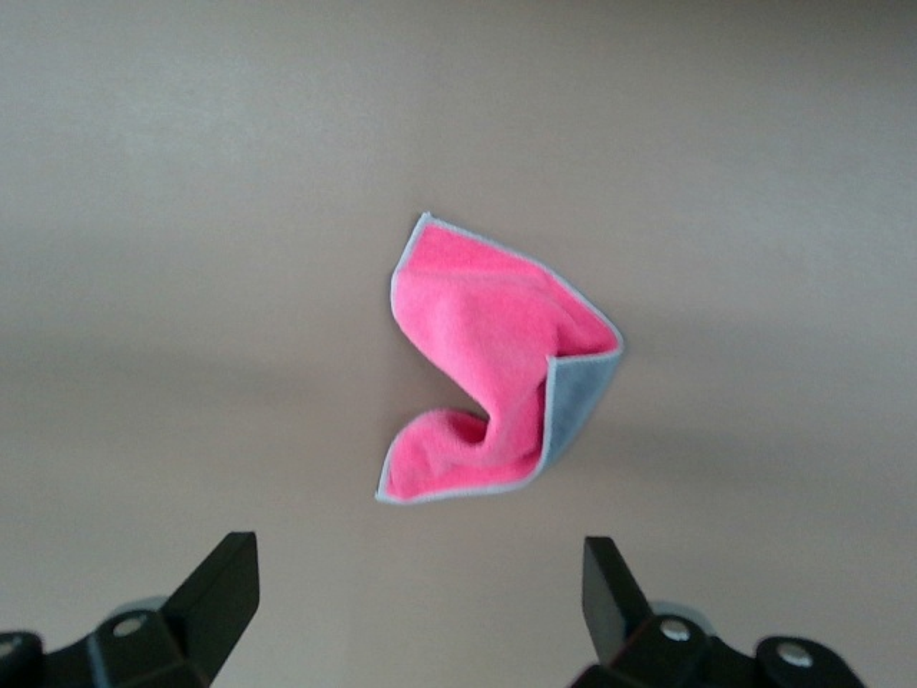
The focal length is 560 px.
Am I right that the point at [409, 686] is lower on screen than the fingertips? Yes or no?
Yes.
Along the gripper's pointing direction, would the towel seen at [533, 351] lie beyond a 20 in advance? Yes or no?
No.
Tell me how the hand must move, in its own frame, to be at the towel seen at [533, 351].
Right 6.3 cm, up 3.0 cm and forward 22.7 cm.
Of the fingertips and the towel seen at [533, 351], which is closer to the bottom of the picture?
The fingertips.
